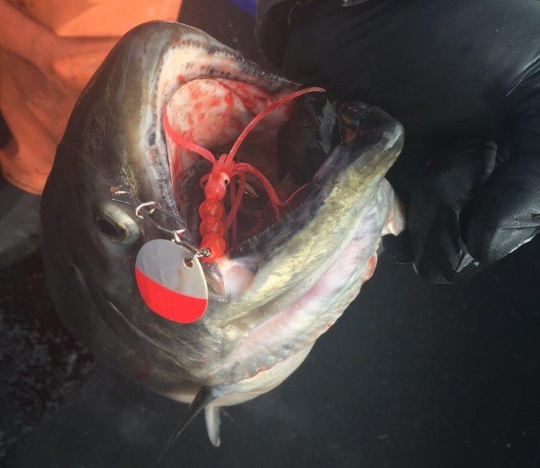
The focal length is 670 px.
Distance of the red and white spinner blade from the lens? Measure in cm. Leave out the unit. 32.6
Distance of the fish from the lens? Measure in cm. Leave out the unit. 33.1
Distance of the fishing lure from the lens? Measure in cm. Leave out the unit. 33.8
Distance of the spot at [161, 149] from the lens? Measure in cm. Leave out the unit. 32.1
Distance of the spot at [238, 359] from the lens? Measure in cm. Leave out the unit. 38.4
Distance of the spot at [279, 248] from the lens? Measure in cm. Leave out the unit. 32.6
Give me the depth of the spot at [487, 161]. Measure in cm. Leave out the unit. 46.9
